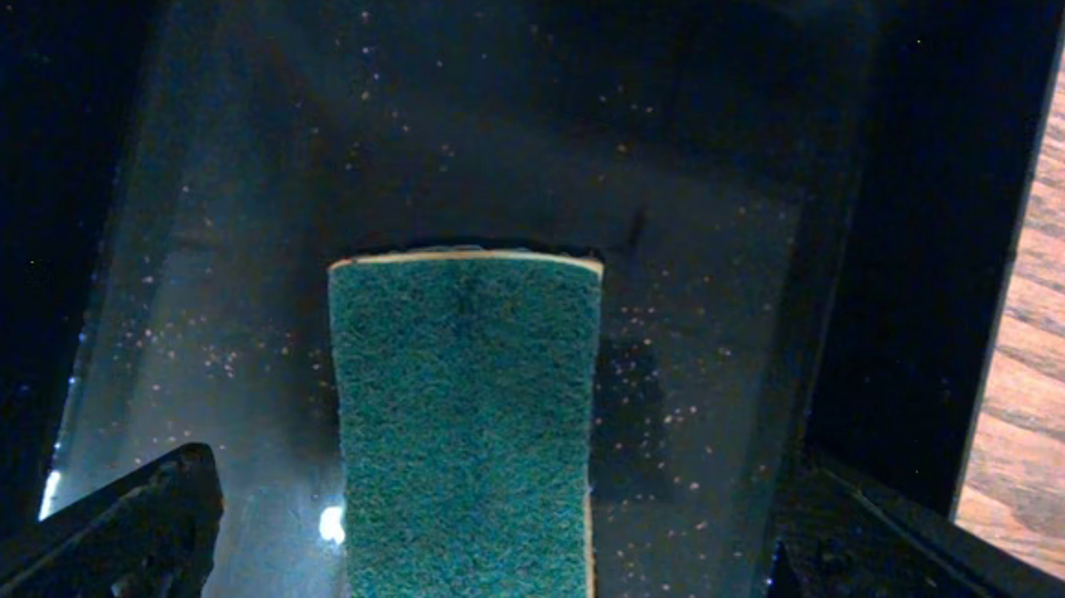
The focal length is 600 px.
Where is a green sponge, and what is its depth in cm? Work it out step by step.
Position in the image: (464, 420)
Edge pixels: (339, 422), (589, 422)
Apparent span = 589 − 339 = 250 px
Real span ≈ 5.5 cm
Depth = focal length × real span ÷ apparent span = 600 × 5.5 ÷ 250 = 13.2 cm
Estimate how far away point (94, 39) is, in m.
0.124
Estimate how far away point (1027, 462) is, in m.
0.149
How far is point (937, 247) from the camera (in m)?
0.119
